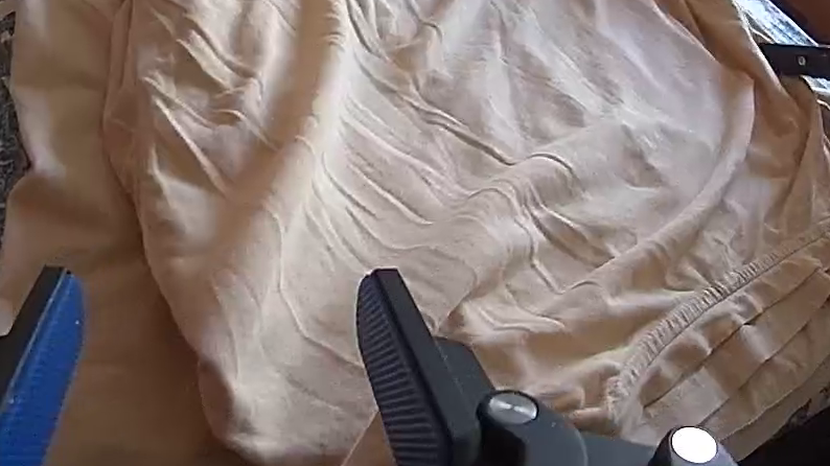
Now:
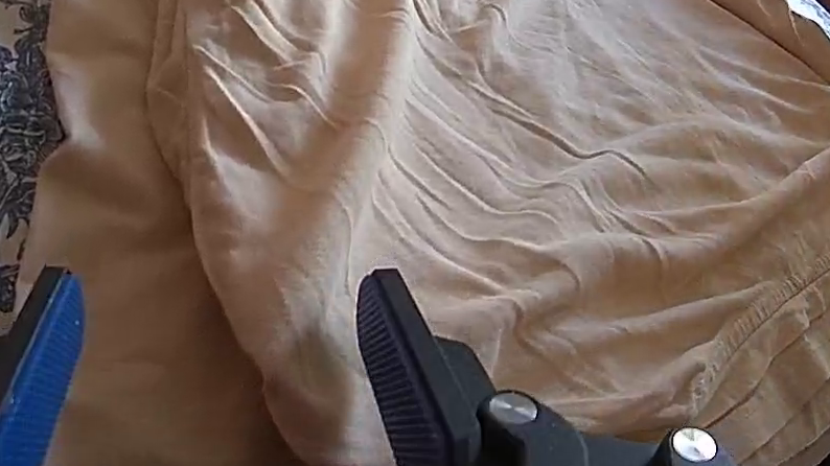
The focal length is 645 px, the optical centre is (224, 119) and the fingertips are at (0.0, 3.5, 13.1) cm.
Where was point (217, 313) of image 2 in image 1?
[168, 318]
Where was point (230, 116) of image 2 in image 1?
[175, 142]
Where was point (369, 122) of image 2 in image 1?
[300, 141]
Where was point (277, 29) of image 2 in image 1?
[219, 58]
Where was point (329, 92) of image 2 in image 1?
[266, 115]
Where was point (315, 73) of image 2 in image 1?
[253, 98]
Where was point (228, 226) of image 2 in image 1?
[173, 240]
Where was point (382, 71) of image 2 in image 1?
[314, 93]
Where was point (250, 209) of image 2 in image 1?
[193, 224]
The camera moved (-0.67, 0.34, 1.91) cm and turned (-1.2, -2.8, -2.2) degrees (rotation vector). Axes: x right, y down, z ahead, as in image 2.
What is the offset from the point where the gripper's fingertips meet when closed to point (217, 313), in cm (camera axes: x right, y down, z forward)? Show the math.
Match in image 1: (168, 318)
Lens distortion: too large to triangulate
Depth ≈ 14.6 cm
Right of the camera = (x - centre x) × depth / focal length = (217 - 224) × 14.6 / 645 = -0.2 cm
Down from the camera = (y - centre y) × depth / focal length = (313 - 119) × 14.6 / 645 = 4.4 cm
From the fingertips = (right, down, depth) - fingertips = (-0.2, 4.4, 14.6) - (0.0, 3.5, 13.1) = (-0.2, 0.9, 1.5) cm
Between the fingers? maybe
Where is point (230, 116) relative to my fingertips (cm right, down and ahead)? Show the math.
Match in image 1: (175, 142)
Lens distortion: small
Without the rotation = (175, 142) rotated by (1.2, 2.8, 2.2) degrees = (206, 127)
Parallax in x = 206 - 230 = -24 px
Pixels from centre = 206 - 224 = -18 px
Depth = (focal length × move right - pixels from centre × move ahead) / parallax = (645 × (-0.67) - (-18) × 1.91) / (-24) = (-432.15 - (-34.38)) / (-24) = -397.77 / (-24) = 16.6 cm
Right of the camera = (x - centre x) × depth / focal length = (230 - 224) × 16.6 / 645 = 0.2 cm
Down from the camera = (y - centre y) × depth / focal length = (116 - 119) × 16.6 / 645 = -0.1 cm
From the fingertips = (right, down, depth) - fingertips = (0.2, -0.1, 16.6) - (0.0, 3.5, 13.1) = (0.2, -3.6, 3.5) cm
Between the fingers? no
